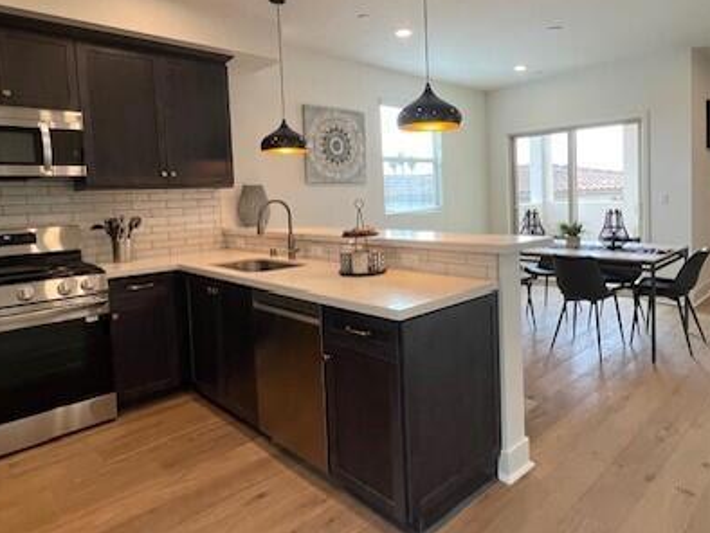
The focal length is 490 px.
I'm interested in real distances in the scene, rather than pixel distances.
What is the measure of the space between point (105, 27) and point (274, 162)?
1788 millimetres

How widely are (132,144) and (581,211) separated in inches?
209

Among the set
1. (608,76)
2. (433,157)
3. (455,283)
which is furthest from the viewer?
(433,157)

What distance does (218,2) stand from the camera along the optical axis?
355 cm

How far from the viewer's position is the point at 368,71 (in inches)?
211

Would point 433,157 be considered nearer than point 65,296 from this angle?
No

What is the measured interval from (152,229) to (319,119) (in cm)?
195

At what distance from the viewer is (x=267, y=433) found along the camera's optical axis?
275 cm

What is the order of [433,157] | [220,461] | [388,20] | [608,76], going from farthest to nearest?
1. [433,157]
2. [608,76]
3. [388,20]
4. [220,461]

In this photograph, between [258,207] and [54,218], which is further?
[258,207]

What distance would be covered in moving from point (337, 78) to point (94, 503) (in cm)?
413

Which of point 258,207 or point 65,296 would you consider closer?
point 65,296

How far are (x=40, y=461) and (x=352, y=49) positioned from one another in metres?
4.01

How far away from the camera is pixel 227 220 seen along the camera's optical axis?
14.4 ft

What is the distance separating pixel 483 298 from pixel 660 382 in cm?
184

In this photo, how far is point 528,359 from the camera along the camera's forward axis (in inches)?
146

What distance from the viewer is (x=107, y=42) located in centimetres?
333

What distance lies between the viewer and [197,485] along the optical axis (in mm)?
2512

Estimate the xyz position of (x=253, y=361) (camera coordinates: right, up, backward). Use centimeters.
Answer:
(-52, -49, -278)

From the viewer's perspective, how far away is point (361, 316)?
6.58 ft

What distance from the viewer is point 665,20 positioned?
381cm

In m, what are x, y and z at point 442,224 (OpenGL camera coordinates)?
(1.19, 0.58, -6.44)

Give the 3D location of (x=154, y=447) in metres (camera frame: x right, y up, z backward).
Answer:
(-1.05, -0.95, -2.91)
